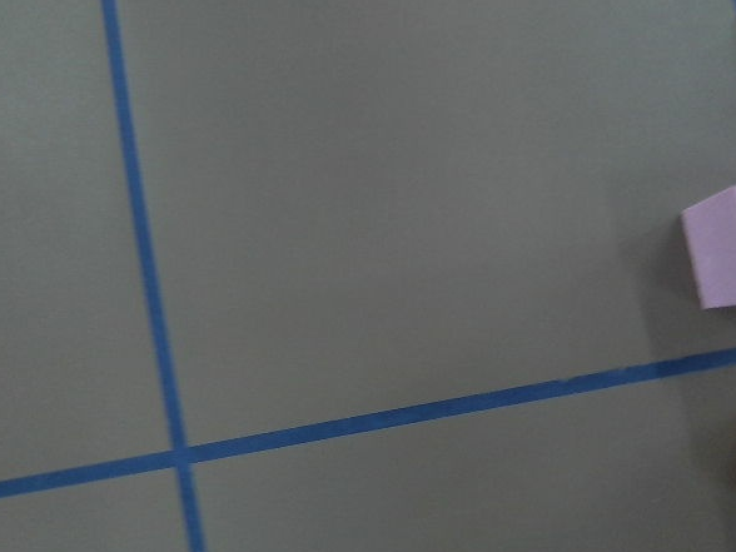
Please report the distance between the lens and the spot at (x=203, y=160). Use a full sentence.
Along the camera's viewing axis, the spot at (x=203, y=160) is 0.372 m out.
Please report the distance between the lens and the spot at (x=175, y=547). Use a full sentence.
Along the camera's viewing axis, the spot at (x=175, y=547) is 0.341 m out.
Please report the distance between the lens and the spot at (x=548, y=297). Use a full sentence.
Along the camera's viewing axis, the spot at (x=548, y=297) is 0.347 m out.
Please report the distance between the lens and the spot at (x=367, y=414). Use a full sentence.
Along the camera's viewing axis, the spot at (x=367, y=414) is 0.345 m out.
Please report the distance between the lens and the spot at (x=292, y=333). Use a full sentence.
Along the camera's viewing axis, the spot at (x=292, y=333) is 0.354 m out.
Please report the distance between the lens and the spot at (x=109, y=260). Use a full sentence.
Along the camera's viewing axis, the spot at (x=109, y=260) is 0.367 m out.
